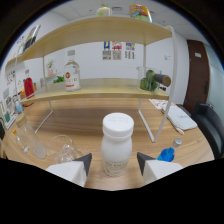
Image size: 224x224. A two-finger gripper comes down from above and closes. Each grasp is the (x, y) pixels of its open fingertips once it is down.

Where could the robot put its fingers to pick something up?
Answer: [[95, 138], [138, 141]]

